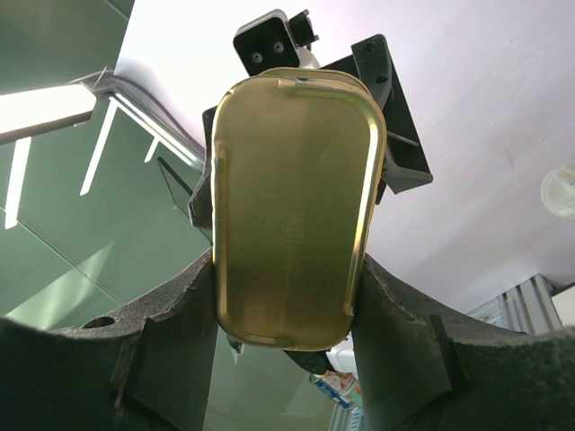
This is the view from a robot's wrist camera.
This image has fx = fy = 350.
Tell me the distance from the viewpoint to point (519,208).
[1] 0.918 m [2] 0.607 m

2

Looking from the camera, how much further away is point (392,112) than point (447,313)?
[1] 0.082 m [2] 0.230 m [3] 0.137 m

3

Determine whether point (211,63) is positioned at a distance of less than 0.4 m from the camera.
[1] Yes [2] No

2

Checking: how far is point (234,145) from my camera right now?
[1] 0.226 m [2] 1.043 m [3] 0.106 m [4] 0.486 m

3

